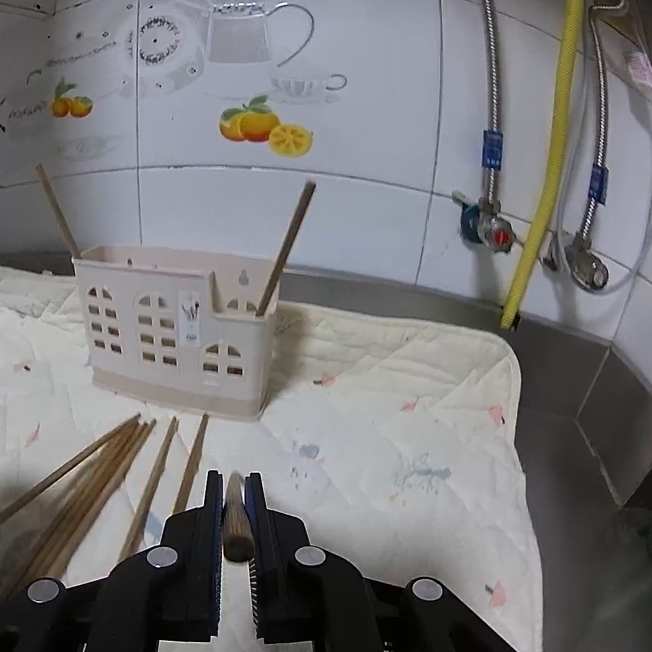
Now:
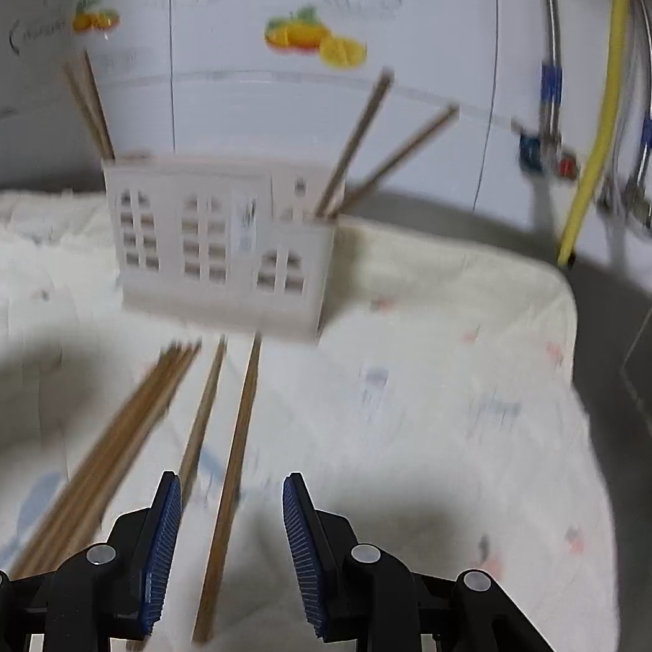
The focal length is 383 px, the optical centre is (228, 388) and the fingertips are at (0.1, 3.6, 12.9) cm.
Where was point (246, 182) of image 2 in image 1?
[191, 282]
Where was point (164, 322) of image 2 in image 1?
[126, 400]
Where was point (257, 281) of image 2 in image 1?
[202, 369]
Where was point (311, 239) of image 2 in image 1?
[250, 331]
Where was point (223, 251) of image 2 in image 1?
[173, 343]
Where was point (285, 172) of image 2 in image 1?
[231, 264]
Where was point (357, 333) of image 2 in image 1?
[298, 409]
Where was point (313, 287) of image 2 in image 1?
[252, 373]
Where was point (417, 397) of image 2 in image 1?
[345, 467]
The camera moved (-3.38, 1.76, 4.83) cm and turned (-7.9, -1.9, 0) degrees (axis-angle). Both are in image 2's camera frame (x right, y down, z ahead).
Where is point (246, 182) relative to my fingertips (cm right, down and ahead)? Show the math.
Same point in image 1: (191, 282)
Lens distortion: too large to triangulate
Depth: about 23.9 cm
Right of the camera: about 1.3 cm
Down from the camera: about -14.3 cm
Offset = (right, down, depth) - fingertips = (1.3, -14.3, 23.9) - (0.1, 3.6, 12.9) = (1.2, -17.9, 11.0) cm
Between the fingers? no
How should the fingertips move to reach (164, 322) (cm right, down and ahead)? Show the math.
Same point in image 1: (126, 400)
Lens distortion: small
Corrected for the turn = (126, 400) rotated by (7.9, 1.9, 0) degrees = (139, 347)
Shift in x = 139 - 164 = -25 px
Pixels from centre = 139 - 228 = -89 px
Depth = (focal length * move right - pixels from centre * move ahead) / shift = (383 * (-3.38) - (-89) * 4.83) / (-25) = (-1294.54 - (-429.87)) / (-25) = -864.67 / (-25) = 34.6 cm
Right of the camera: about -5.9 cm
Down from the camera: about -6.0 cm
Offset = (right, down, depth) - fingertips = (-5.9, -6.0, 34.6) - (0.1, 3.6, 12.9) = (-6.0, -9.6, 21.7) cm
Between the fingers? no
